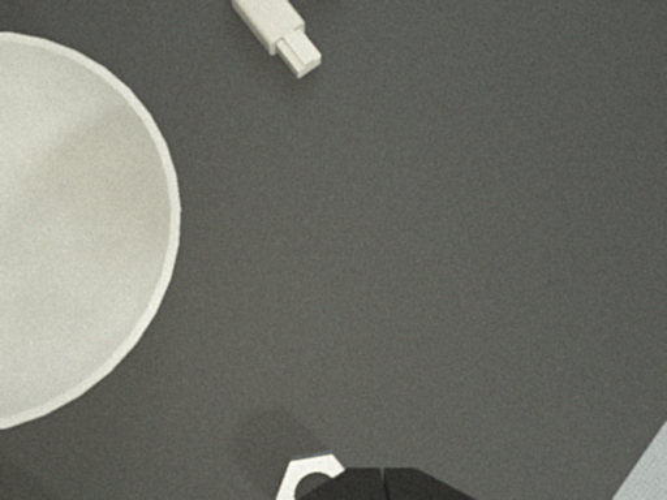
From where the picture was taken, the plug at <279, 31> is about 261 mm away.
From the viewpoint of this photo, the point at <338, 43> is 274 mm away.
The range from the camera to the nut at <305, 466> is 231 mm.
In camera coordinates, the bowl at <74, 224> has a depth of 252 mm.
The point at <94, 336> has a depth from the camera of 235 mm.
By my estimate, the point at <227, 481> is 242 mm from the camera.
The direct distance between the plug at <279, 31> and the point at <76, 332> works out to 140 mm.
